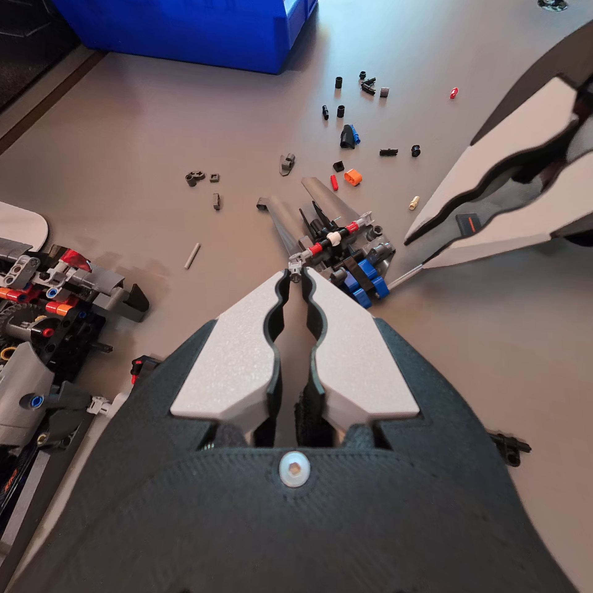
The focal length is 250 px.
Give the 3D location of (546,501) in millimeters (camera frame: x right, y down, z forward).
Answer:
(138, 114, 138)

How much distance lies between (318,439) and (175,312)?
0.13 meters

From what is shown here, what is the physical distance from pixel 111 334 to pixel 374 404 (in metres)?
0.20

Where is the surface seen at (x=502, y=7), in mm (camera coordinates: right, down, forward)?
(268, -376, 324)

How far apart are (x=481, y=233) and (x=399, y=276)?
58 mm

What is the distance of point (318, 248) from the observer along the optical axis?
0.547ft

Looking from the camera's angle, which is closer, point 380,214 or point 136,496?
point 136,496

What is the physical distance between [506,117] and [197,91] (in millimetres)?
302

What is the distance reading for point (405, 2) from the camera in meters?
0.34

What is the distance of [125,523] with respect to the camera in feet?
0.14

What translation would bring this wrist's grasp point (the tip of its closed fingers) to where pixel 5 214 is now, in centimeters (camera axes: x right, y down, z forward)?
(-26.0, -5.7, 7.0)

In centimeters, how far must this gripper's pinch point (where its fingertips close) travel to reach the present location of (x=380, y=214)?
10.9

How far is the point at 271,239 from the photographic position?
0.682ft

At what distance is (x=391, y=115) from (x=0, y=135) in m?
0.42

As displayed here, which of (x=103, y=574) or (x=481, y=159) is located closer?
(x=103, y=574)

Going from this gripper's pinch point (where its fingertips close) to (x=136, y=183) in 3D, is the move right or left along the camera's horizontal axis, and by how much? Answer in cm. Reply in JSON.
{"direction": "left", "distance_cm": 15.1}

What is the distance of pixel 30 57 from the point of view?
11.35 inches

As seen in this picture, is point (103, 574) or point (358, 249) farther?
point (358, 249)

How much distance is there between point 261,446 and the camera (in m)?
0.15

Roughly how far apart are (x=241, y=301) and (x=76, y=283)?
14.1 centimetres

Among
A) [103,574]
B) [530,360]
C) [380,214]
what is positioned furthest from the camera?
[380,214]

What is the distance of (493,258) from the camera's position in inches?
7.63

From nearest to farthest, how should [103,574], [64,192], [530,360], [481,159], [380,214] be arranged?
[103,574]
[481,159]
[530,360]
[380,214]
[64,192]

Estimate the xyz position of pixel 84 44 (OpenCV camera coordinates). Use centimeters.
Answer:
(-27.0, -32.2, 31.7)

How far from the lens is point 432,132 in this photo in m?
0.25

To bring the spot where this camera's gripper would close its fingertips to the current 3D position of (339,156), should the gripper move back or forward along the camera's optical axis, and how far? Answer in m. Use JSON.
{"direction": "forward", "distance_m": 0.088}

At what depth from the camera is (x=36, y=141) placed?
26.1cm
